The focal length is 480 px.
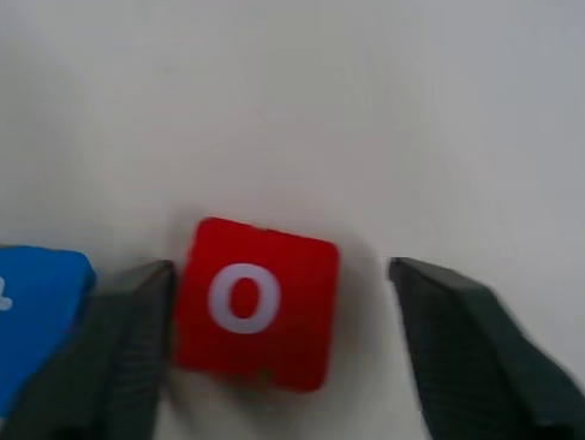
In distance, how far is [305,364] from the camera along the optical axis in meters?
0.099

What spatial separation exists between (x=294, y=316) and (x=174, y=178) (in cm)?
5.2

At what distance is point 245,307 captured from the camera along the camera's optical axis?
0.102 m

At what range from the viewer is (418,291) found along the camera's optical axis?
0.311ft

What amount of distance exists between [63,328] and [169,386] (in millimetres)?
28

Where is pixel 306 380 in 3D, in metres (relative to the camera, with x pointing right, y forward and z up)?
(0.003, 0.098, -0.033)

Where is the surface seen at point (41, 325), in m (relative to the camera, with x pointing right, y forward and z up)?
(-0.051, 0.092, -0.021)

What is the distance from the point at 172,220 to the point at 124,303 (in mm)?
49

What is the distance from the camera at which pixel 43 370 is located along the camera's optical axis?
6.1cm

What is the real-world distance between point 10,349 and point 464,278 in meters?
0.089

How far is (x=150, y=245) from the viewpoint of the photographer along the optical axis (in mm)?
119

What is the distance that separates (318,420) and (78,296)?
0.060 meters

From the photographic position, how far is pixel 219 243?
107 mm

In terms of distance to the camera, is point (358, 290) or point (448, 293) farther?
point (358, 290)

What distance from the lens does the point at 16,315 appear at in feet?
0.301

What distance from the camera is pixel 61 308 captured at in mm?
94

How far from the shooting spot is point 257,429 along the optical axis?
10.5cm

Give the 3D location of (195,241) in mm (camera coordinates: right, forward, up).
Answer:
(-22, 107, -5)
